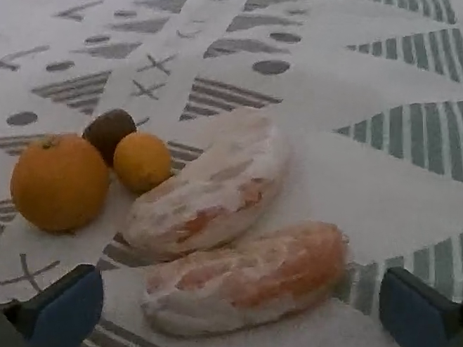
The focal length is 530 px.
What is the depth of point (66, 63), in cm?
30.5
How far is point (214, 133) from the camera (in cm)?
24.2
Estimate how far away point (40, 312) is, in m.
0.098
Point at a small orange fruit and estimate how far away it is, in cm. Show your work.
Pixel: (59, 182)
Opposite edges: (26, 149), (95, 218)
Apparent size = sqrt((95 - 26)^2 + (218 - 149)^2) = 98 px
Actual size ≈ 3.7 cm
Depth = focal length * actual size / apparent size = 530 * 3.7 / 98 = 20.0 cm
